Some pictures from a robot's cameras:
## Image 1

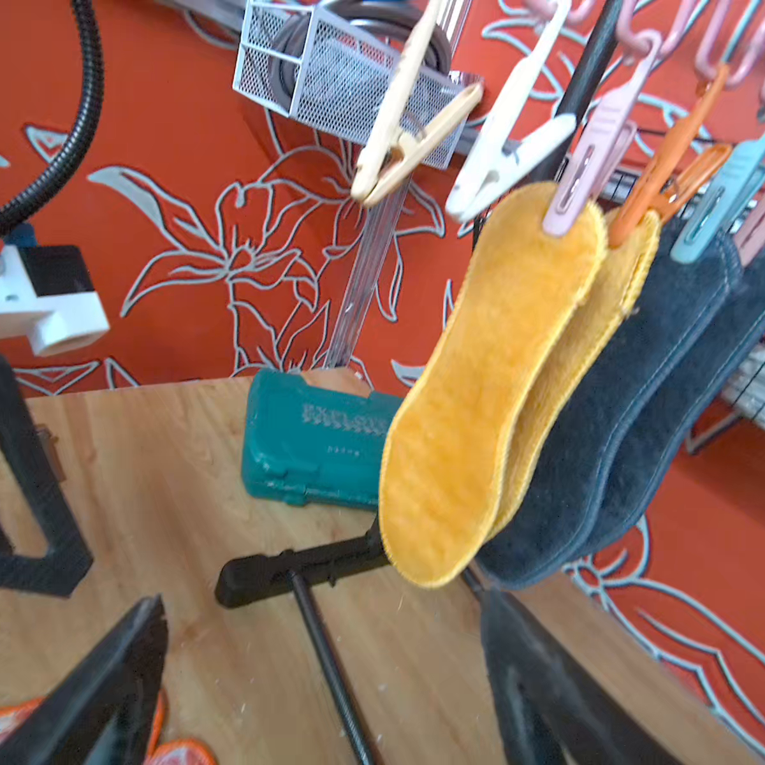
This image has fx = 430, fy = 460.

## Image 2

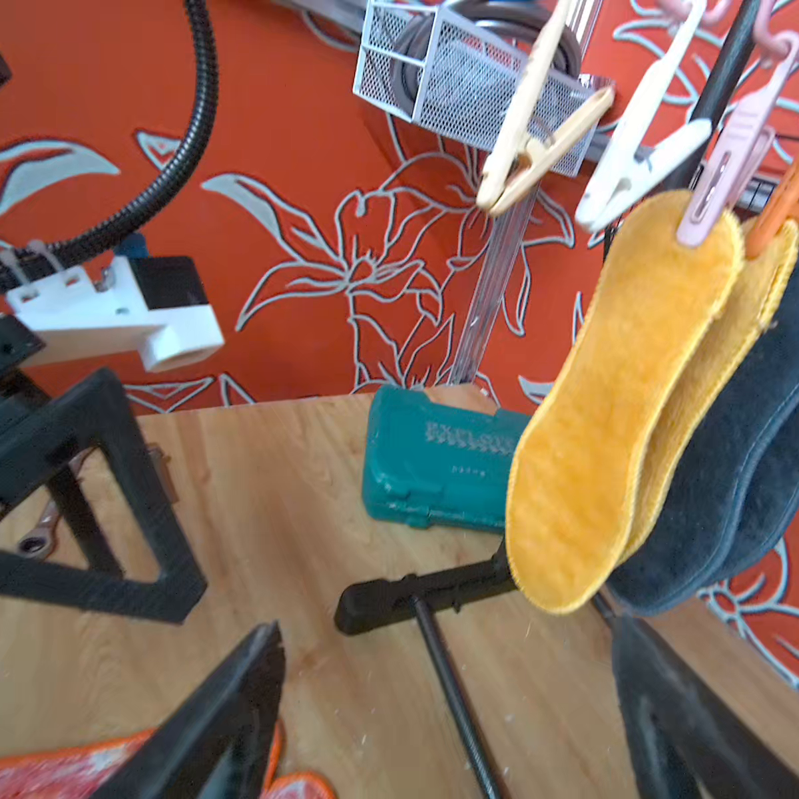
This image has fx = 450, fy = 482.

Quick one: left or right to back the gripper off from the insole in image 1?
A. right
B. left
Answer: B
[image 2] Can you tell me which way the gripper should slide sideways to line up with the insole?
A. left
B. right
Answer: B
